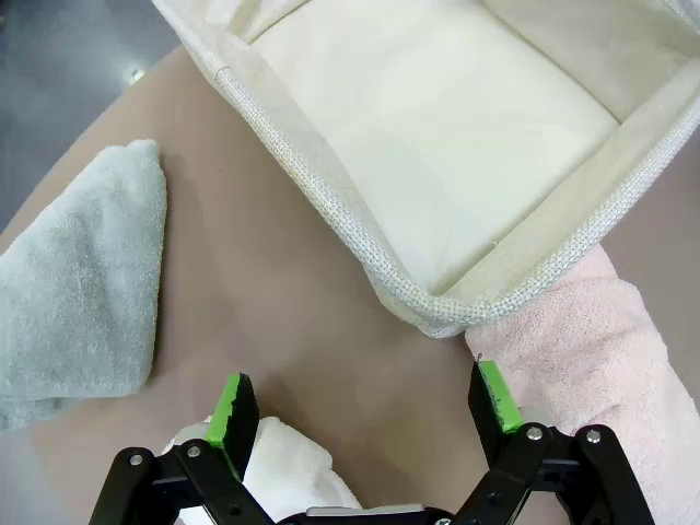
How far does the camera sit from the surface at (232, 175) (cm)?
Answer:
27.0
The surface at (133, 405) from the surface at (462, 74), distance (cm)?
Answer:
34.6
From this vantage point, how far off is the surface at (133, 405) (cm)?
Answer:
26.4
Tell me the distance from the viewpoint to the surface at (207, 323). (Unit: cm)
Answer:
26.1
How much distance separates the camera from the surface at (462, 74) (cm)?
Answer:
24.8
What is the distance between the camera and the surface at (345, 305) (cm)?
Answer:
24.9
What's the camera's distance to the surface at (578, 116) (cm)?
Answer:
23.2
